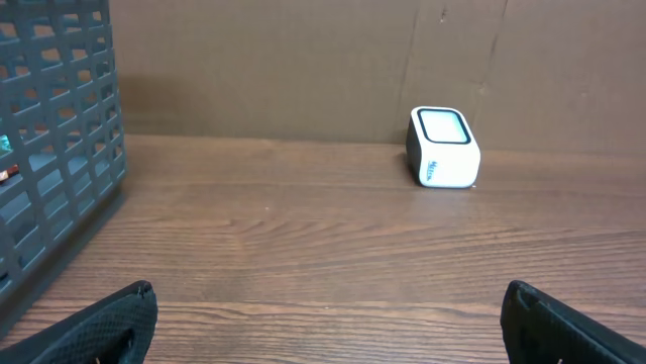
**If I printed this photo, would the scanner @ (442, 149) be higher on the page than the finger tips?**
Yes.

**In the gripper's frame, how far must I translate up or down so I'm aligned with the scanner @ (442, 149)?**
Go 93 millimetres down.

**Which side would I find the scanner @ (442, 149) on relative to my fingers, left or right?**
I'm going with right.

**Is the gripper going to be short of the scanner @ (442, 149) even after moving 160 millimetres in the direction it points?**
Yes

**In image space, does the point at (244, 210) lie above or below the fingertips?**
The point at (244, 210) appears above the fingertips in the image.

